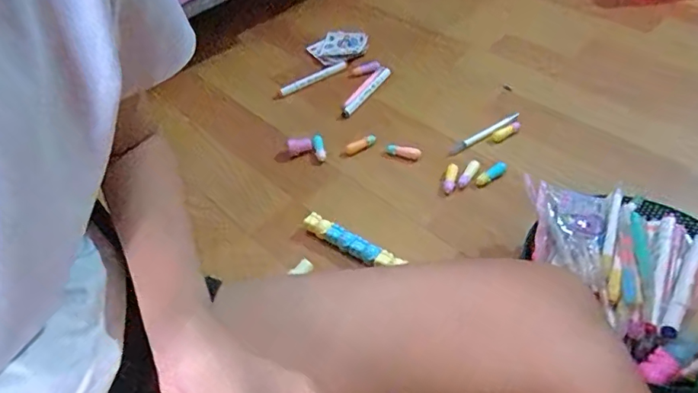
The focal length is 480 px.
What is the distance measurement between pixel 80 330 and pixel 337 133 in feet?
1.662

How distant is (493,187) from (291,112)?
0.361 metres

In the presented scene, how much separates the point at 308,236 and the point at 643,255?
38.4 cm

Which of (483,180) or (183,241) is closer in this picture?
(183,241)

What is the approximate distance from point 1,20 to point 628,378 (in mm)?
447

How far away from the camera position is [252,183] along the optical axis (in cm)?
70.4

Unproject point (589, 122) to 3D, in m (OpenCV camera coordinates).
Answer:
(0.380, -0.118, 0.764)

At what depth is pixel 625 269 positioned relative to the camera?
48.9 centimetres

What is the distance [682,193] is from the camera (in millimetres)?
677

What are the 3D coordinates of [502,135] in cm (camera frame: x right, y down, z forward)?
(23.5, -9.3, 73.8)

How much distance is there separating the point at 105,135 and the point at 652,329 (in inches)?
19.40

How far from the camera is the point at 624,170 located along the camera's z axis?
2.410 feet

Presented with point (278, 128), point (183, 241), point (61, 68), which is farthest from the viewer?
point (278, 128)

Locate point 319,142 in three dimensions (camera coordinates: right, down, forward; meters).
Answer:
(-0.045, -0.083, 0.740)

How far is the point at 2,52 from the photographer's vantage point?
211 millimetres

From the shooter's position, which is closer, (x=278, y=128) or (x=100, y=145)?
(x=100, y=145)

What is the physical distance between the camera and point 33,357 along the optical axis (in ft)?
0.988

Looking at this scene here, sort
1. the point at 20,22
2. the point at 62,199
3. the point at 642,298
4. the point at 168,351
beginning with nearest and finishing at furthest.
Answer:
the point at 20,22
the point at 62,199
the point at 168,351
the point at 642,298

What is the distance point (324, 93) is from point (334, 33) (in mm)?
164

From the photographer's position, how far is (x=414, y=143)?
0.736 meters

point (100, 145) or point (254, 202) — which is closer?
point (100, 145)

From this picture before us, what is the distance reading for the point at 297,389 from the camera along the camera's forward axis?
0.973 ft

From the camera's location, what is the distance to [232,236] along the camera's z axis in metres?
0.640
